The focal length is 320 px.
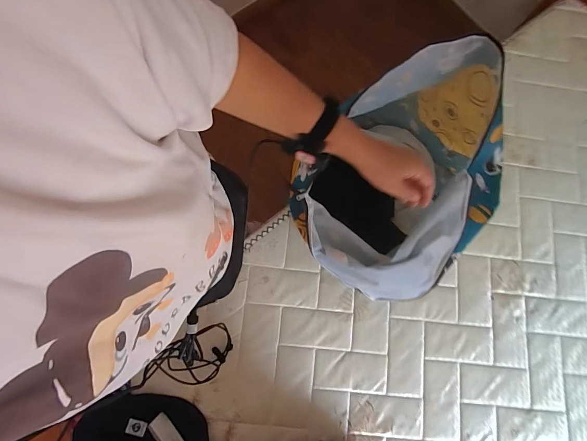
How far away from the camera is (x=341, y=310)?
929 mm

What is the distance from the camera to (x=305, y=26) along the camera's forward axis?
1.545 metres

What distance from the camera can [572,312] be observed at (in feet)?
3.129

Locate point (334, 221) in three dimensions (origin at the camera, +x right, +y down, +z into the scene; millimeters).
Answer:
(88, 3, 691)

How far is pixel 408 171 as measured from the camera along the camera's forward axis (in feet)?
1.421

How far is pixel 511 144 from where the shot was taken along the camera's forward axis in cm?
103.9

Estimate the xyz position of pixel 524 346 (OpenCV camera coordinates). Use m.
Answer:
(0.668, 0.363, 0.927)

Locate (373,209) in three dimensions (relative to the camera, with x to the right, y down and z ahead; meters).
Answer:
(0.225, -0.031, 0.899)

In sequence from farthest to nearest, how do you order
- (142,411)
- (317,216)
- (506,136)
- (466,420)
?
(506,136)
(466,420)
(142,411)
(317,216)

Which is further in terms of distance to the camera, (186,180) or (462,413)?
(462,413)

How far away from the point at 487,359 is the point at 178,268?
982 millimetres

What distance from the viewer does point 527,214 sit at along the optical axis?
1013mm

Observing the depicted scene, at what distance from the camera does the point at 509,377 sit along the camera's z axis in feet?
2.991

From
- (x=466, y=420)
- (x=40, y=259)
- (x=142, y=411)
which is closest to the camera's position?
(x=40, y=259)

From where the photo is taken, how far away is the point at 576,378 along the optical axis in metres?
0.920

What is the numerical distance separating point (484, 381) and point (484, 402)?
0.178 feet

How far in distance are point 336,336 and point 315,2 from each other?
1.494 metres

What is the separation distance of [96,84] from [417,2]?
7.068 feet

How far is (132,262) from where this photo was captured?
23.8 cm

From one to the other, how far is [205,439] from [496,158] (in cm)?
101.8

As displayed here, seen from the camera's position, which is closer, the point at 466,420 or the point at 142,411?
the point at 142,411

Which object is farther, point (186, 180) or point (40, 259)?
point (186, 180)
